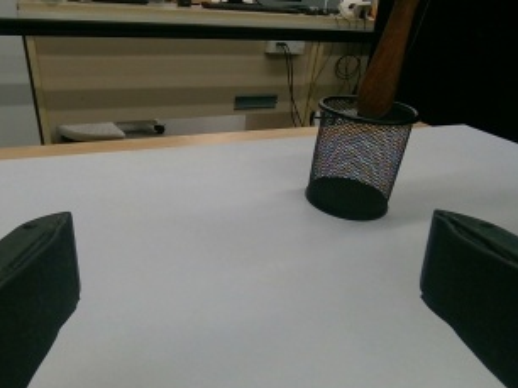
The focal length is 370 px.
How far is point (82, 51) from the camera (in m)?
1.301
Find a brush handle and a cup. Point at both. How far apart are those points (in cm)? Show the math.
Brush handle: at (378, 88), depth ≈ 33.1 cm
Cup: at (361, 144), depth ≈ 31.6 cm
Gap across the image ≈ 5.8 cm
Depth gap = 33.1 − 31.6 = 1.5 cm
Distance = √(gap across the image² + depth gap²) = √(5.8² + 1.5²) = 6.0 cm
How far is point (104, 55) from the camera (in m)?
1.333
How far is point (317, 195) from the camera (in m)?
0.361
